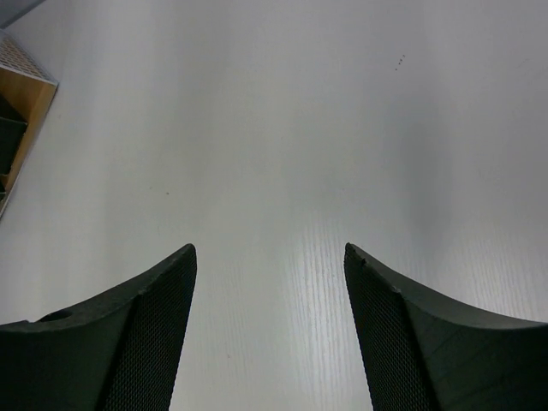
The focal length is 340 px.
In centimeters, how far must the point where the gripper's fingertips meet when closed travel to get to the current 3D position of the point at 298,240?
17.3

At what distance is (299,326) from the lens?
0.32m

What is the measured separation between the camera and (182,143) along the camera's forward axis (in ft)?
1.29

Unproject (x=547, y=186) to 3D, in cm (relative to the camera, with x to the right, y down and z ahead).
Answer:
(19.4, -1.4, 23.4)

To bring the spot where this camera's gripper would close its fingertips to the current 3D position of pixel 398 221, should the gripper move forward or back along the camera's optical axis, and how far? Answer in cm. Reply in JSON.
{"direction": "forward", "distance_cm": 13.0}

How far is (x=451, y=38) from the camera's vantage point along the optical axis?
0.27 m

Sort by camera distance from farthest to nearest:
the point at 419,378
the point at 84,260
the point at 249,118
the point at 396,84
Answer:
the point at 84,260, the point at 249,118, the point at 396,84, the point at 419,378

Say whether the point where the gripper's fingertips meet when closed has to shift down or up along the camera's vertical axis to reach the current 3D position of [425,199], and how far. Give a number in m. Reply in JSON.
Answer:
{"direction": "up", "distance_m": 0.027}

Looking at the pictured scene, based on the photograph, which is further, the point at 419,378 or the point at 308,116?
the point at 308,116

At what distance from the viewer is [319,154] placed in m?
0.31

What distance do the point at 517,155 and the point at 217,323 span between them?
0.31m

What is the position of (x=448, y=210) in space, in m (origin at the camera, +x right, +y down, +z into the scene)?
(0.138, 0.003, 0.262)

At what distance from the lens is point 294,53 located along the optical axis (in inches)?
13.08

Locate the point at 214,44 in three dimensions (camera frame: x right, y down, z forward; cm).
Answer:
(-6.6, -18.4, 37.9)

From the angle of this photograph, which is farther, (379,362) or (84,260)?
(84,260)

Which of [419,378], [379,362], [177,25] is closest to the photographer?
[419,378]

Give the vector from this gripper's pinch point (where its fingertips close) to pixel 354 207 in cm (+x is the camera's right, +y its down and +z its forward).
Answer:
(7.5, -2.0, 14.7)

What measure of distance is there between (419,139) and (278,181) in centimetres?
13.2

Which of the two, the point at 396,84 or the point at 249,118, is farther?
the point at 249,118

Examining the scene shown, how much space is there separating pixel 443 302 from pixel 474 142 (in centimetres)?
21.9

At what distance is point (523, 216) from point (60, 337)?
0.934 ft

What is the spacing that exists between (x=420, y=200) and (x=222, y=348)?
0.25 m

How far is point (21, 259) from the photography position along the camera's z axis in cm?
54.4

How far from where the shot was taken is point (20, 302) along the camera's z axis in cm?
54.0

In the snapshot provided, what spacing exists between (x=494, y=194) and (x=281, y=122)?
0.19 meters

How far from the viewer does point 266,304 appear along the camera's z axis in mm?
331

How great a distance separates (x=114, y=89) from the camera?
457 mm
